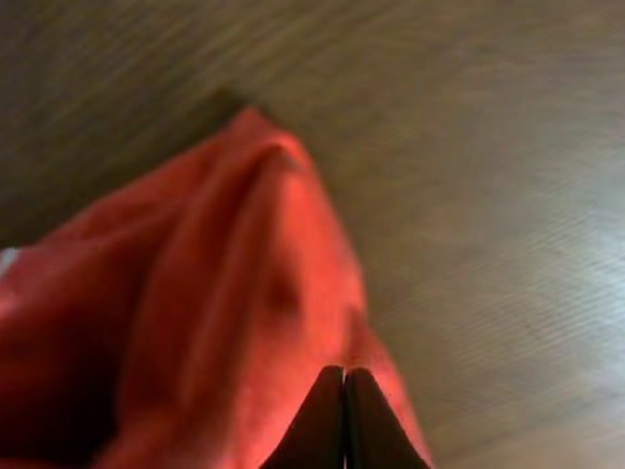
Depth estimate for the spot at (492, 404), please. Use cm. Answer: 15.6 centimeters
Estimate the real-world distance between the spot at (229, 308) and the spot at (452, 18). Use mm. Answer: 114 millimeters
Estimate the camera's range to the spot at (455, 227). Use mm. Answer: 138 millimeters
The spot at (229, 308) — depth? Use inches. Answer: 5.7 inches
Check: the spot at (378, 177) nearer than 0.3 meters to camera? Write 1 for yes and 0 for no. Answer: 1
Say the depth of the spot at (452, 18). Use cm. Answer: 12.0 centimeters
